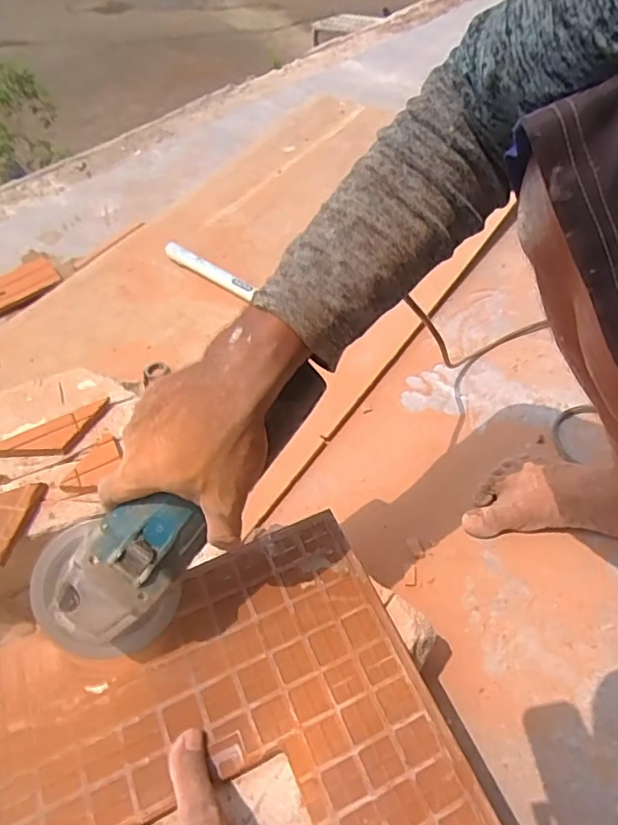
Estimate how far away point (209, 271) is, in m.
0.837
